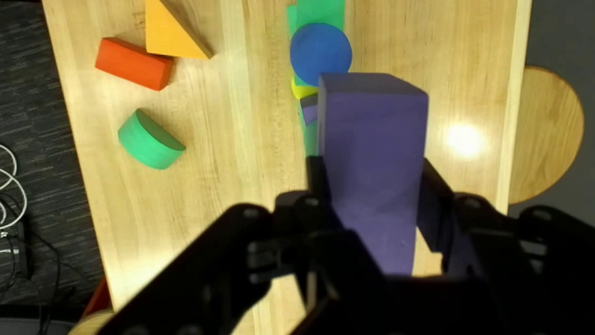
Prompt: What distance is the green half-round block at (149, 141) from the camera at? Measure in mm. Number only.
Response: 484

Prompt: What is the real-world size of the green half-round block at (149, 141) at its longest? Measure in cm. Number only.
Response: 7.7

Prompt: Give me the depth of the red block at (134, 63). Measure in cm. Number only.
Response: 45.8

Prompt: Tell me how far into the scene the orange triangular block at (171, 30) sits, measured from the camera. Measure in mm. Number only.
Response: 452

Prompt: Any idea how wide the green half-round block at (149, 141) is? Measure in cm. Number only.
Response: 5.1

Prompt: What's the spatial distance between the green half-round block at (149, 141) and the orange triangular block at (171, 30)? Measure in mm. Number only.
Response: 136

